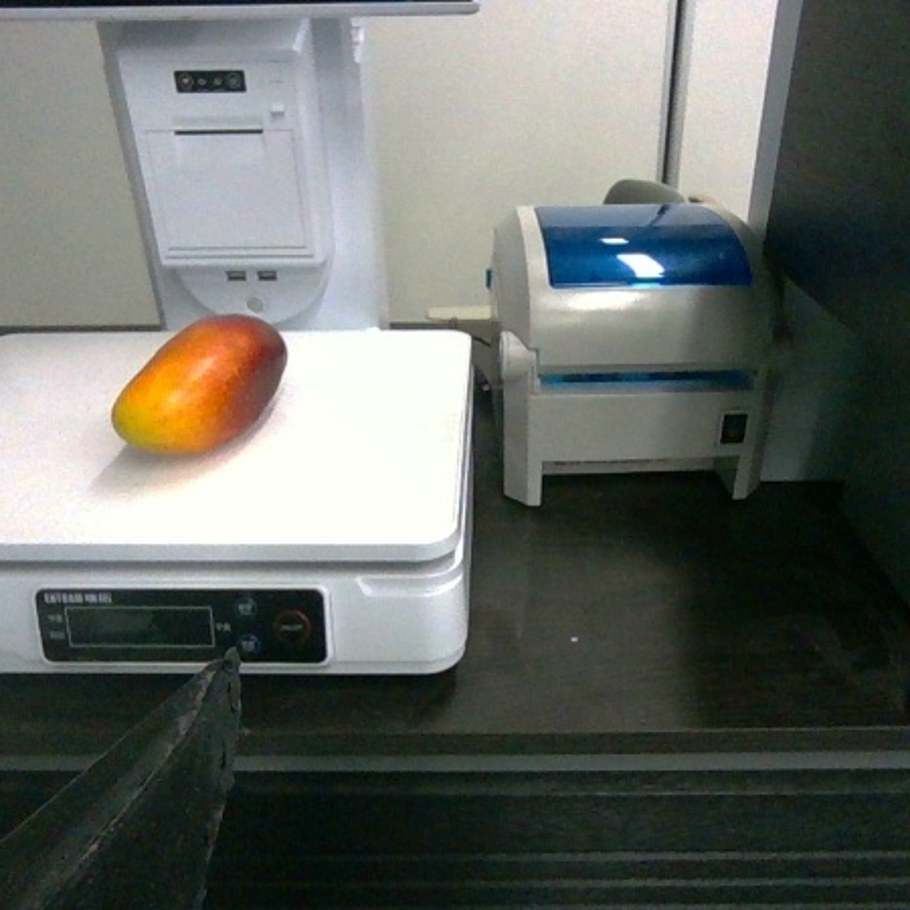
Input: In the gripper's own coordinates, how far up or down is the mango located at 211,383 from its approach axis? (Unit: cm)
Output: Down 8.6cm.
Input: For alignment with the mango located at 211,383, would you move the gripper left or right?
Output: Left.
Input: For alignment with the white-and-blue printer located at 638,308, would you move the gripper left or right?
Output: Right.
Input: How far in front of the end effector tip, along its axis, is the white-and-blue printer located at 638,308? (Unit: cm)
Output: Approx. 40.6cm.
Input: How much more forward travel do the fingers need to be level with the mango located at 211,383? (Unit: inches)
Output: Approx. 12.0in.
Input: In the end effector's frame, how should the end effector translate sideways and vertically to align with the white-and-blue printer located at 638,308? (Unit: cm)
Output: Right 7.4cm and down 7.8cm.
